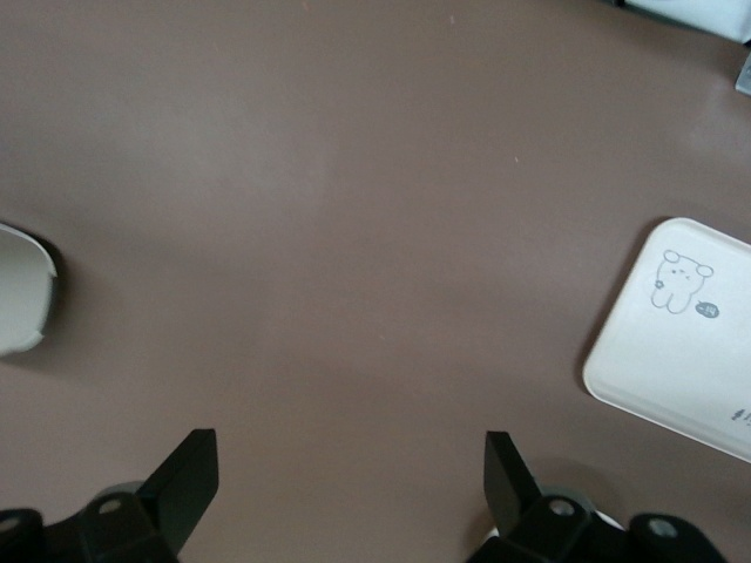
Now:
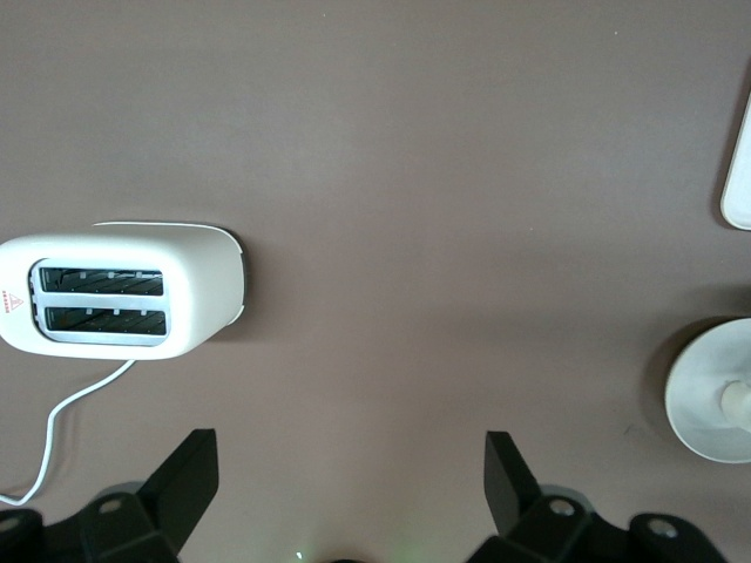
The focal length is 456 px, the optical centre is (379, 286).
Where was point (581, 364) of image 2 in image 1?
[405, 495]
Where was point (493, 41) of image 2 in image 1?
[388, 128]
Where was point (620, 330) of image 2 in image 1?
[454, 469]
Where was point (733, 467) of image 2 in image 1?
out of view
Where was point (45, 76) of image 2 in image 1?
out of view
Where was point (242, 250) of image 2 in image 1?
[57, 273]
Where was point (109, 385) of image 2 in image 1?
out of view
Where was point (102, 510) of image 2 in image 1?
on the gripper
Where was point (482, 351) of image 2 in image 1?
[301, 453]
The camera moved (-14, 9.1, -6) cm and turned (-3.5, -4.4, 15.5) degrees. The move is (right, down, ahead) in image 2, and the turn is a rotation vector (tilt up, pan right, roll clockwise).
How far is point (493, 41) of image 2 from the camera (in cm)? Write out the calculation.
Same point in image 1: (388, 128)
Lens distortion: small
Corrected for the turn = (388, 128) rotated by (3.5, 4.4, -15.5) degrees = (376, 95)
Disparity in x = 376 - 493 = -117 px
Pixels from centre = 376 - 379 = -3 px
Depth = (focal length * move right - pixels from centre * move ahead) / disparity = (456 * (-14) - (-3) * (-6)) / (-117) = (-6384 - 18) / (-117) = -6402 / (-117) = 54.7 cm
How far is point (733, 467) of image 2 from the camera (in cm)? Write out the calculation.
Same point in image 1: out of view, so can't triangulate
Depth: about 63.7 cm
